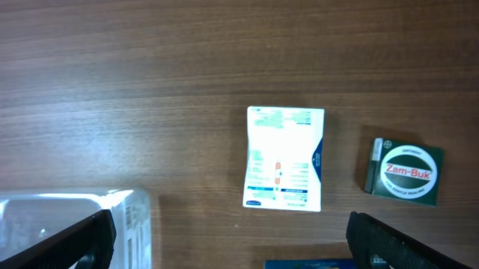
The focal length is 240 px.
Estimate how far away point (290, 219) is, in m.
0.28
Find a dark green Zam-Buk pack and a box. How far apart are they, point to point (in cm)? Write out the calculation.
Dark green Zam-Buk pack: pixel (405, 163), depth ≈ 25.5 cm
Box: pixel (285, 128), depth ≈ 25.4 cm
Difference in the image plane ≈ 13.3 cm
Depth difference = 25.5 - 25.4 = 0.1 cm
Straight-line distance = √(difference in the image plane² + depth difference²) = √(13.3² + 0.1²) = 13.3 cm
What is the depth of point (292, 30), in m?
0.30
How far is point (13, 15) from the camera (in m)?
0.33
